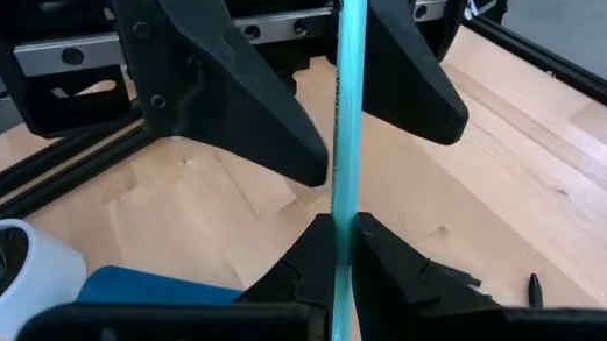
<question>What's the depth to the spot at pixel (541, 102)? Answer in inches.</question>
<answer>Maybe 16.5 in.</answer>
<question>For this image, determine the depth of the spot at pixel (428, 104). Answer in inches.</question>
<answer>Roughly 4.8 in.</answer>
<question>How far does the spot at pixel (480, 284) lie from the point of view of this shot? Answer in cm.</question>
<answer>Roughly 32.3 cm from the viewpoint.</answer>
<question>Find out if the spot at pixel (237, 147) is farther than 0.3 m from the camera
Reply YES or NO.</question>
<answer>NO</answer>
